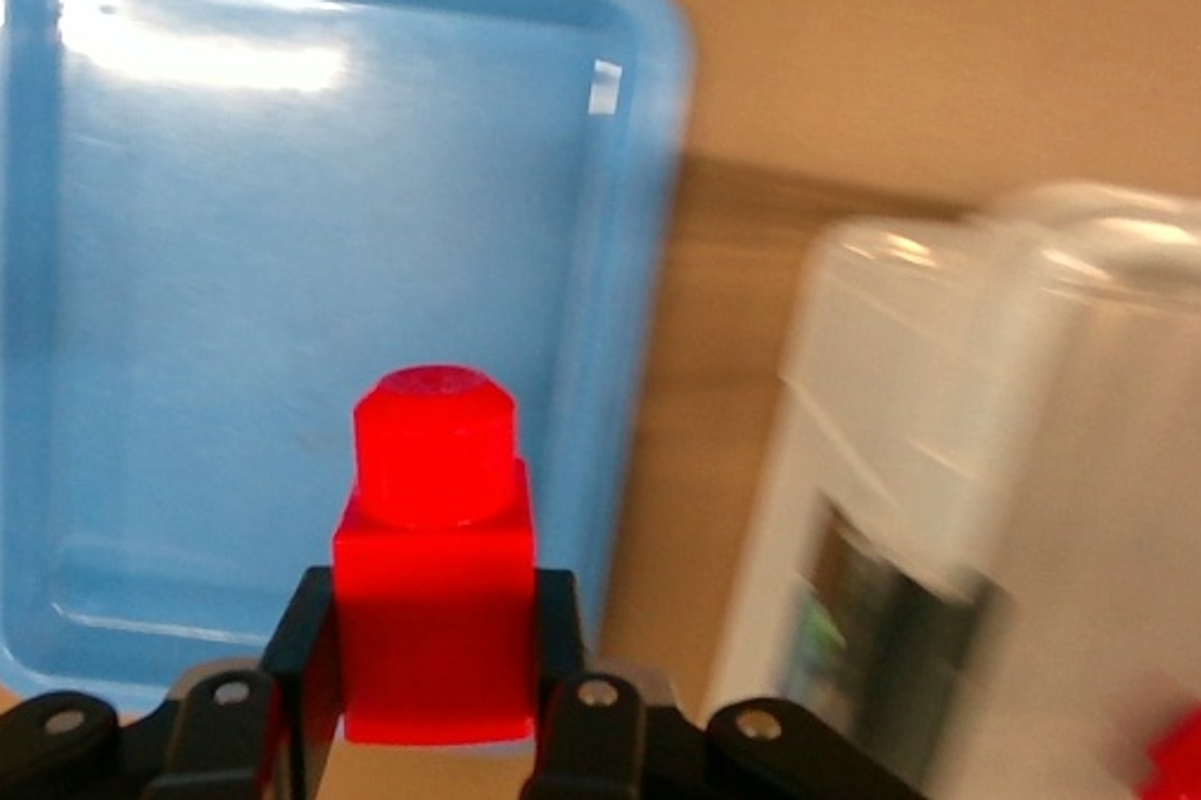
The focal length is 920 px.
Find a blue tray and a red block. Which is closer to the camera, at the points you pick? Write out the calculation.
Blue tray: pixel (288, 157), depth ≈ 37.2 cm
Red block: pixel (435, 530), depth ≈ 13.9 cm
Depths: 13.9 < 37.2
Answer: red block
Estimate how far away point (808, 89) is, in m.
0.371
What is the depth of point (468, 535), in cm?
13.9
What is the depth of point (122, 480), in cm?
40.2
